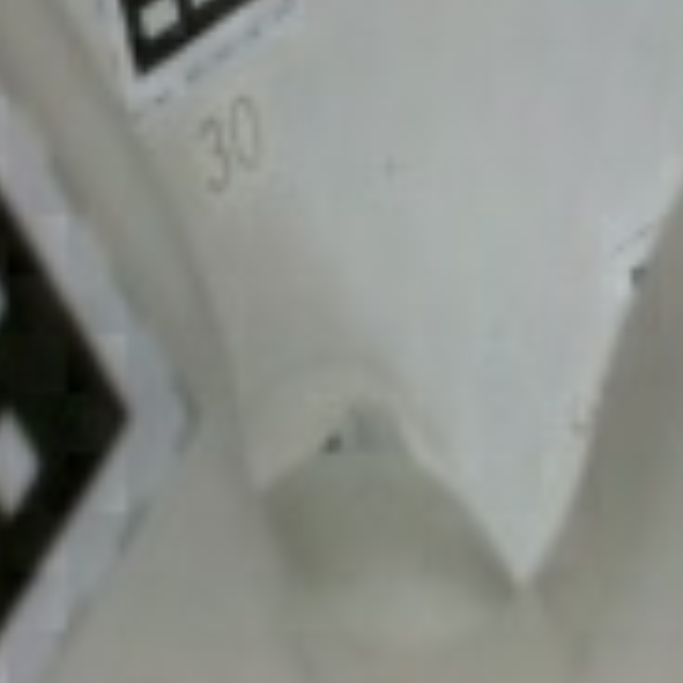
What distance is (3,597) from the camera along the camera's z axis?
66 mm

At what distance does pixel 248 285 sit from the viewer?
175mm

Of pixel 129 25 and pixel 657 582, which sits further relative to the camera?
pixel 129 25

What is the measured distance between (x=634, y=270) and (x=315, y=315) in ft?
0.16

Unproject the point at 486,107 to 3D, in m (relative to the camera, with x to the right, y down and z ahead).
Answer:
(0.022, -0.020, 0.176)

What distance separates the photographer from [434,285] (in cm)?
17.7

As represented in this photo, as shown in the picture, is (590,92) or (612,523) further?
(590,92)

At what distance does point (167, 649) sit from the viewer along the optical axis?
0.219 ft

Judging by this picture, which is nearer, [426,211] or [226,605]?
[226,605]

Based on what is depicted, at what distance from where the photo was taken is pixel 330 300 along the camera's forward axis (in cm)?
17.6

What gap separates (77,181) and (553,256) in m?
0.12

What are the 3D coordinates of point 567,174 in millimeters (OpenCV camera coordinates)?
(34, -14, 177)

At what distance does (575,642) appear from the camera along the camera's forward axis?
7.1cm

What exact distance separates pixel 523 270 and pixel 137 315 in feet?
0.39

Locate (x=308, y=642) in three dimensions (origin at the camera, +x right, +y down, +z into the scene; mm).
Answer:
(-2, 10, 69)

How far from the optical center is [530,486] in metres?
0.18

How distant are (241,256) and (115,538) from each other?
10.9 centimetres

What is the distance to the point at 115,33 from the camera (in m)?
0.17

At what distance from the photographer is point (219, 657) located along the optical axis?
0.220ft

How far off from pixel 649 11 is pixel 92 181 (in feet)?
0.42
